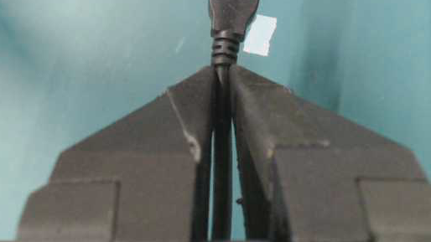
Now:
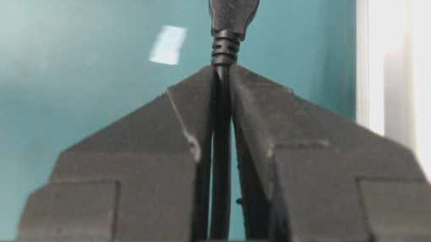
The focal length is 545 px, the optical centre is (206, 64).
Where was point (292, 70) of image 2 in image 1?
[392, 68]
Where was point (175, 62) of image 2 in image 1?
[266, 53]
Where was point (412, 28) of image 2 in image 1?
out of view
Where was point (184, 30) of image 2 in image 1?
[275, 21]
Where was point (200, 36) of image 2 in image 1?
[293, 28]
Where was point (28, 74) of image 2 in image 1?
[112, 59]
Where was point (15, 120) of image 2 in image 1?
[97, 107]
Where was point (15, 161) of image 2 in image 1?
hidden
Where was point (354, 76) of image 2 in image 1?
out of view
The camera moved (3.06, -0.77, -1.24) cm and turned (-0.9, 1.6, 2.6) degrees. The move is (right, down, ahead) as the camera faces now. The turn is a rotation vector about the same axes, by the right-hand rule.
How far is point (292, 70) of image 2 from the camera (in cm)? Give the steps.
Same point in image 1: (392, 68)
Lens distortion: small
With the camera's turn undone = (392, 68) rotated by (0.9, -1.6, -2.6) degrees = (375, 51)
Shift in x = 375 - 292 = 83 px
Pixels from centre = 375 - 206 = 169 px
Depth = (focal length * move right - pixels from centre * move ahead) / shift = (545 * 3.06 - 169 * (-1.24)) / 83 = (1667.7 - (-209.56)) / 83 = 1877.26 / 83 = 22.6 cm
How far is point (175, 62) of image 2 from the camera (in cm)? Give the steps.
Same point in image 1: (266, 53)
Lens distortion: small
With the camera's turn undone = (266, 53) rotated by (0.9, -1.6, -2.6) degrees = (250, 42)
Shift in x = 250 - 175 = 75 px
Pixels from centre = 250 - 206 = 44 px
Depth = (focal length * move right - pixels from centre * move ahead) / shift = (545 * 3.06 - 44 * (-1.24)) / 75 = (1667.7 - (-54.56)) / 75 = 1722.26 / 75 = 23.0 cm
